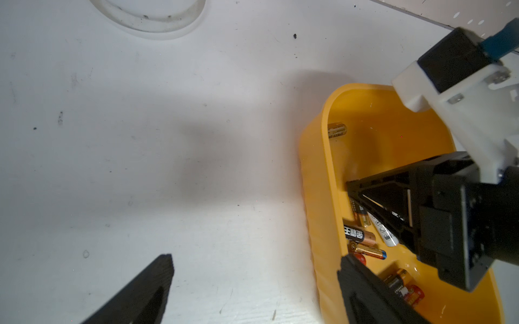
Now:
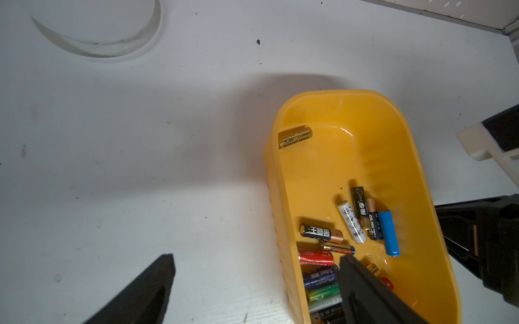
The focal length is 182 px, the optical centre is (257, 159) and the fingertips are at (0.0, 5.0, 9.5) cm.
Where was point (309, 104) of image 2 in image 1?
[351, 97]
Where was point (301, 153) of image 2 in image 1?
[336, 149]
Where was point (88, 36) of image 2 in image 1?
[136, 8]
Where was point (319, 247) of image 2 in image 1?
[350, 249]
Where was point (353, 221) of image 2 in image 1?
[383, 224]
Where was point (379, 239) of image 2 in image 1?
[409, 244]
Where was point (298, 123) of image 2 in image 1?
[333, 118]
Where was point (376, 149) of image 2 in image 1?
[410, 151]
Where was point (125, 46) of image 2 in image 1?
[167, 25]
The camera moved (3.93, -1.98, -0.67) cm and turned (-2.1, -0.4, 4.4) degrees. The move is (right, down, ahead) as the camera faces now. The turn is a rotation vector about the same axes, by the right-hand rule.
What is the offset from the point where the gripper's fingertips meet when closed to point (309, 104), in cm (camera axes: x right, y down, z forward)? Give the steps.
Same point in image 1: (351, 97)
Lens distortion: small
With the camera's turn undone = (351, 97) rotated by (2.1, 0.4, -4.4) degrees = (349, 82)
Parallax in x = 349 − 309 = 40 px
Pixels from centre = 349 − 257 = 92 px
Depth = (focal length × move right − pixels from centre × move ahead) ÷ parallax = (182 × 3.93 − 92 × (-0.67)) ÷ 40 = (715.26 − (-61.64)) ÷ 40 = 776.9 ÷ 40 = 19.4 cm
Right of the camera ≈ 5.6 cm
Down from the camera ≈ -5.5 cm
From the fingertips = (right, down, depth) − fingertips = (5.6, -5.5, 19.4) − (0.0, 5.0, 9.5) = (5.6, -10.5, 9.9) cm
Would closing now pinch that exact spot? no
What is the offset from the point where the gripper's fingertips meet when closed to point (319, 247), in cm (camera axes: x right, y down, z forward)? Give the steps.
Same point in image 1: (350, 249)
Lens distortion: small
With the camera's turn undone = (350, 249) rotated by (2.1, 0.4, -4.4) degrees = (356, 234)
Parallax in x = 356 − 319 = 37 px
Pixels from centre = 356 − 257 = 99 px
Depth = (focal length × move right − pixels from centre × move ahead) ÷ parallax = (182 × 3.93 − 99 × (-0.67)) ÷ 37 = (715.26 − (-66.33)) ÷ 37 = 781.59 ÷ 37 = 21.1 cm
Right of the camera ≈ 7.3 cm
Down from the camera ≈ 9.7 cm
From the fingertips = (right, down, depth) − fingertips = (7.3, 9.7, 21.1) − (0.0, 5.0, 9.5) = (7.3, 4.7, 11.6) cm
Would closing now pinch that exact spot? no
